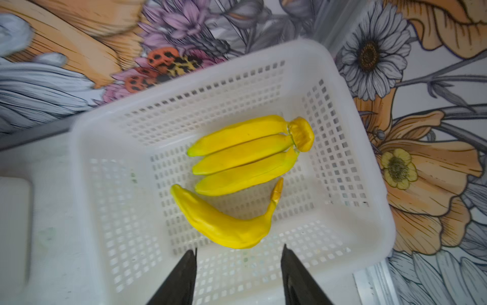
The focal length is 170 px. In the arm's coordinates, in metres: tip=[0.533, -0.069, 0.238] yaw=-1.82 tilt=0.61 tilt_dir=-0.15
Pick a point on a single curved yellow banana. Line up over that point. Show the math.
Single curved yellow banana: at (223, 224)
Spot straight below the gripper: (248, 209)
Gap right in the picture ≈ -0.035 m
Gap up in the picture ≈ -0.014 m
Picture right, in the arm's axes = (cos(yaw), sin(yaw)) = (cos(-1.82), sin(-1.82)) = (-0.247, -0.969)
Picture up, in the arm's axes = (-sin(yaw), cos(yaw)) = (0.969, -0.247)
Move = gap right × picture right + gap up × picture up = -0.035 × (-0.247, -0.969) + (-0.014) × (0.969, -0.247) = (-0.005, 0.037) m
Target = tip + move = (0.533, -0.069) + (-0.005, 0.037) = (0.528, -0.032) m
Distance to move = √((-0.005)² + 0.037²) = 0.037 m
Lined up before the move (within 0.02 m)? 0.037 ≥ 0.02, so no
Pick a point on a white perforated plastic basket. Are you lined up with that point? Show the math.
White perforated plastic basket: at (237, 79)
Spot straight below the gripper: (248, 209)
Gap right in the picture ≈ -0.014 m
Gap up in the picture ≈ 0.181 m
Picture right, in the arm's axes = (cos(yaw), sin(yaw)) = (cos(-1.82), sin(-1.82)) = (-0.247, -0.969)
Picture up, in the arm's axes = (-sin(yaw), cos(yaw)) = (0.969, -0.247)
Move = gap right × picture right + gap up × picture up = -0.014 × (-0.247, -0.969) + 0.181 × (0.969, -0.247) = (0.179, -0.031) m
Target = tip + move = (0.533, -0.069) + (0.179, -0.031) = (0.712, -0.100) m
Distance to move = √(0.179² + (-0.031)²) = 0.182 m
Lined up (within 0.02 m)? 0.182 ≥ 0.02, so no
